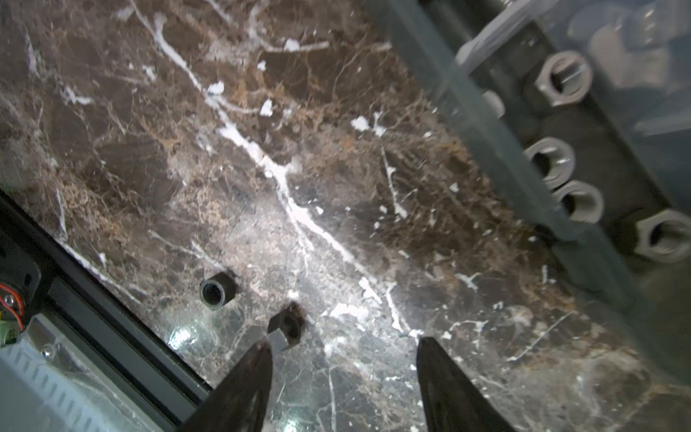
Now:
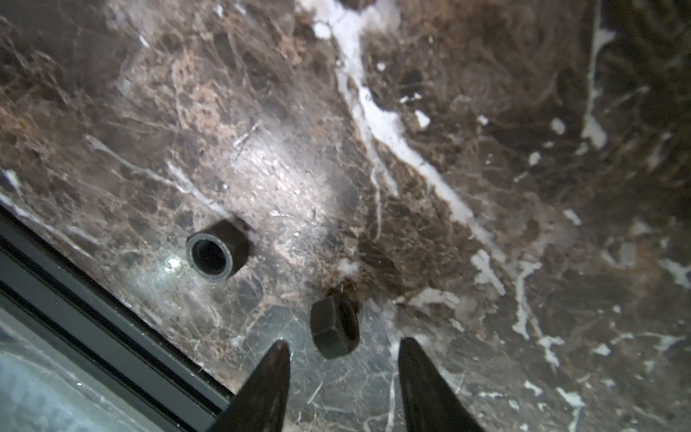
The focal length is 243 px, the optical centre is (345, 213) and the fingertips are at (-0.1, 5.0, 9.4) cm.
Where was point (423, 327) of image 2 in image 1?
[341, 331]
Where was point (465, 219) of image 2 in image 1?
[350, 260]
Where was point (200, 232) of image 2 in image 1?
[207, 279]
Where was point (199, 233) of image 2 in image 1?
[206, 280]
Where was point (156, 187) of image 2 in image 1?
[184, 256]
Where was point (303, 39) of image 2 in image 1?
[260, 178]
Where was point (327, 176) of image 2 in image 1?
[276, 242]
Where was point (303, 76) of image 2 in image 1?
[261, 194]
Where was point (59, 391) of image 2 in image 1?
[103, 410]
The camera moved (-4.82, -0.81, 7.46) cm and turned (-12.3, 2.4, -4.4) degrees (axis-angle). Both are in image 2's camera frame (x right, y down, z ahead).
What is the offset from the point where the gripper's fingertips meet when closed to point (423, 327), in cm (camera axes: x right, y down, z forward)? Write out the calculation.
Match in image 1: (341, 331)
Lens distortion: small
Without the rotation = (341, 331) rotated by (12.3, -2.4, 4.4) degrees = (325, 271)
Disparity in x = 325 − 423 = -98 px
Pixels from centre = 325 − 345 = -20 px
Depth = (focal length × move right − pixels from centre × move ahead) / disparity = (243 × (-4.82) − (-20) × 7.46) / (-98) = (-1171.26 − (-149.2)) / (-98) = -1022.06 / (-98) = 10.4 cm
Right of the camera ≈ 3.3 cm
Down from the camera ≈ 4.6 cm
Offset = (right, down, depth) − fingertips = (3.3, 4.6, 10.4) − (-0.1, 5.0, 9.4) = (3.4, -0.4, 1.0) cm
Between the fingers? maybe
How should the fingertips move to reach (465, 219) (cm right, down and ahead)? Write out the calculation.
Match in image 1: (350, 260)
Lens distortion: small
Without the rotation = (350, 260) rotated by (12.3, -2.4, 4.4) degrees = (338, 207)
Disparity in x = 338 − 465 = -127 px
Pixels from centre = 338 − 345 = -7 px
Depth = (focal length × move right − pixels from centre × move ahead) / disparity = (243 × (-4.82) − (-7) × 7.46) / (-127) = (-1171.26 − (-52.22)) / (-127) = -1119.04 / (-127) = 8.8 cm
Right of the camera = (x − centre x) × depth / focal length = (465 − 345) × 8.8 / 243 = 4.3 cm
Down from the camera = (y − centre y) × depth / focal length = (219 − 213) × 8.8 / 243 = 0.2 cm
Offset = (right, down, depth) − fingertips = (4.3, 0.2, 8.8) − (-0.1, 5.0, 9.4) = (4.4, -4.8, -0.6) cm
Between the fingers? no
